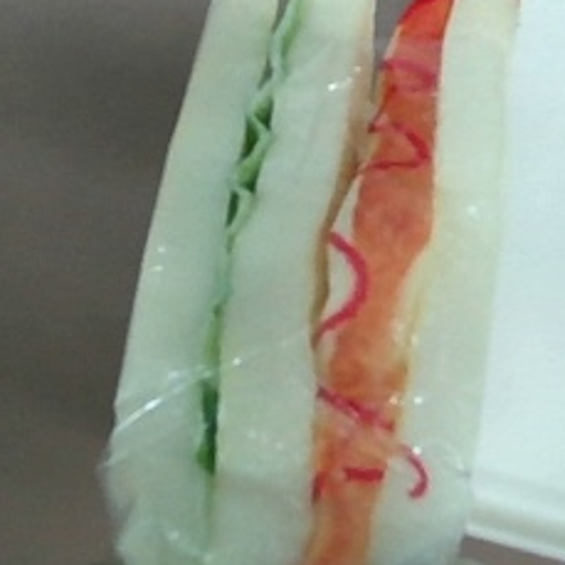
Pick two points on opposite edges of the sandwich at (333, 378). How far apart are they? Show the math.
True span ≈ 4.9 cm
Edges: (128, 354), (480, 396)
Span in pixels = √((480 - 128)² + (396 - 354)²) = 354 px
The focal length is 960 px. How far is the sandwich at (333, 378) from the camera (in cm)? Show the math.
Depth = focal length × true span / span in pixels = 960 × 4.9 / 354 = 13.3 cm
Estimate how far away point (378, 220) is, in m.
0.137
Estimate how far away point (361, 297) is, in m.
0.132
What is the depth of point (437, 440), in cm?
12.8
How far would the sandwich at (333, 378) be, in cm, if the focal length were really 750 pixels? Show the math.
Depth = focal length × true span / span in pixels = 750 × 4.9 / 354 = 10.4 cm
